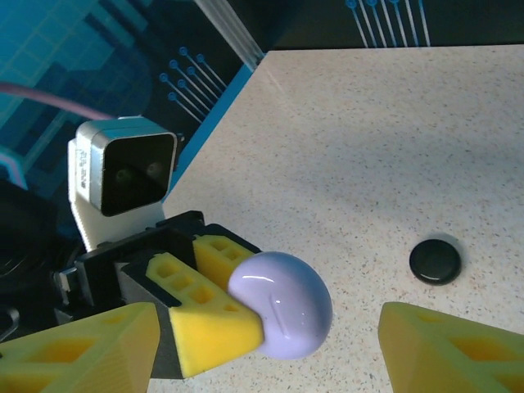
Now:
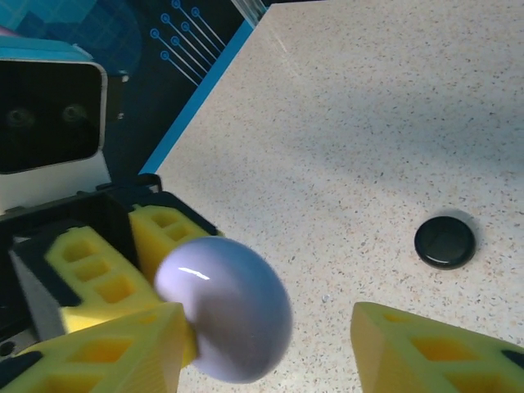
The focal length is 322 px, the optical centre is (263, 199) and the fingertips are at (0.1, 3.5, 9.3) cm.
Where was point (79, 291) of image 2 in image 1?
[177, 297]
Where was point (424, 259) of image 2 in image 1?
[419, 277]
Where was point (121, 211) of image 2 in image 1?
[185, 240]
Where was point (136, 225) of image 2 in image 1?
[199, 250]
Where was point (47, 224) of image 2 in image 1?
[134, 253]
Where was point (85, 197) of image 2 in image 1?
[155, 231]
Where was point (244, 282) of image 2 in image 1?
[303, 286]
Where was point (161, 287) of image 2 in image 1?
[233, 292]
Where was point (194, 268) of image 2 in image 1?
[262, 275]
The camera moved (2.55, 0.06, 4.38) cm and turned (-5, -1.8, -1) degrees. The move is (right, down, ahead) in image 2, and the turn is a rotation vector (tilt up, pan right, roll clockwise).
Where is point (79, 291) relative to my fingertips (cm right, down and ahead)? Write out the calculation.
In image 1: (177, 297)
Lens distortion: small
With the camera's turn undone = (177, 297) rotated by (5, 1.8, 1) degrees = (188, 265)
Disparity in x = 188 − 79 = 109 px
Pixels from centre = 188 − 263 = -75 px
Depth = (focal length × move right − pixels from centre × move ahead) / disparity = (322 × 2.55 − (-75) × 4.38) / 109 = (821.1 − (-328.5)) / 109 = 1149.6 / 109 = 10.5 cm
Right of the camera = (x − centre x) × depth / focal length = (79 − 263) × 10.5 / 322 = -6.0 cm
Down from the camera = (y − centre y) × depth / focal length = (291 − 199) × 10.5 / 322 = 3.0 cm
From the fingertips = (right, down, depth) − fingertips = (-6.0, 3.0, 10.5) − (0.1, 3.5, 9.3) = (-6.1, -0.5, 1.2) cm
Would closing now pinch that exact spot? no
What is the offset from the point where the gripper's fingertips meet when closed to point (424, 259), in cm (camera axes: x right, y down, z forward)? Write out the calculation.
In image 1: (419, 277)
Lens distortion: small
With the camera's turn undone = (419, 277) rotated by (5, 1.8, 1) degrees = (428, 252)
Disparity in y = 252 − 259 = -7 px, too small to triangulate
Depth by eye ≈ 28.9 cm
Right of the camera ≈ 14.6 cm
Down from the camera ≈ 5.4 cm
From the fingertips = (right, down, depth) − fingertips = (14.6, 5.4, 28.9) − (0.1, 3.5, 9.3) = (14.5, 1.9, 19.6) cm
Would closing now pinch that exact spot? no
